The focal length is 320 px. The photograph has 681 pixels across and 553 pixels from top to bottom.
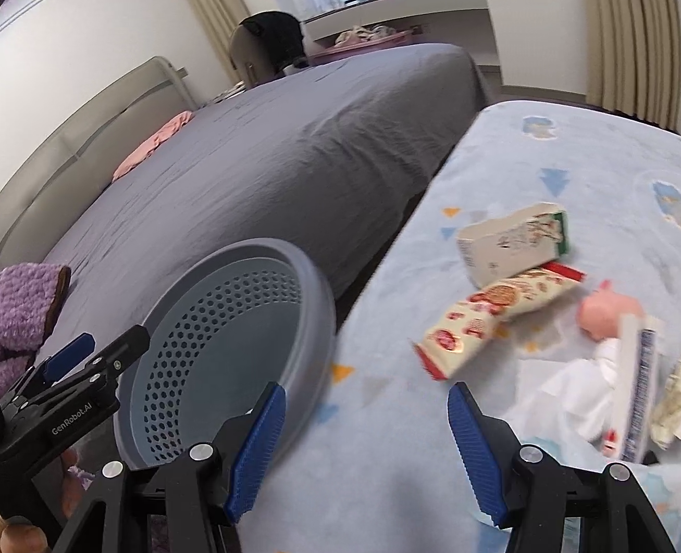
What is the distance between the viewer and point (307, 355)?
20.3cm

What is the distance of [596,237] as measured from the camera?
0.675 feet

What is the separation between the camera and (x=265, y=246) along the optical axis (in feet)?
1.021

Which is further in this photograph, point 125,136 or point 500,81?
point 125,136

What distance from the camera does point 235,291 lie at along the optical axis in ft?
1.255

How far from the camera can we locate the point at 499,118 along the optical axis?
390 millimetres

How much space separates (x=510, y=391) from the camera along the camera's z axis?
0.527 feet

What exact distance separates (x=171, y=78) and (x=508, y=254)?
2.630m

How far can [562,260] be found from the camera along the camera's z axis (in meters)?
0.205

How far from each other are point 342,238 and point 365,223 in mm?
66

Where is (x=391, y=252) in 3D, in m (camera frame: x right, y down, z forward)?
(0.043, -0.021, 0.272)

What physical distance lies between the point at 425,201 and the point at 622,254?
193mm

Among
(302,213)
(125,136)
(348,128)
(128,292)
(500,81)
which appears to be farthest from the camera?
(125,136)

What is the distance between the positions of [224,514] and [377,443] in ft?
0.431

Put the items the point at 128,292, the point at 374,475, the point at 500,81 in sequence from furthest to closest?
the point at 500,81 > the point at 128,292 > the point at 374,475

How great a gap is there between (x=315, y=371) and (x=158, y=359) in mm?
254

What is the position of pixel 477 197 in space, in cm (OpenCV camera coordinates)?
(13.0, -8.0, 28.4)

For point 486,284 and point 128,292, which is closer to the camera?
point 486,284

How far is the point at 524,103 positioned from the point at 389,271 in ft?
1.372

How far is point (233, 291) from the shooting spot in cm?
38.2

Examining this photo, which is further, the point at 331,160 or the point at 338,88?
the point at 338,88

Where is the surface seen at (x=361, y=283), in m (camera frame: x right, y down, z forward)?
(0.042, 0.013, 0.654)

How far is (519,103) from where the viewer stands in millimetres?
416
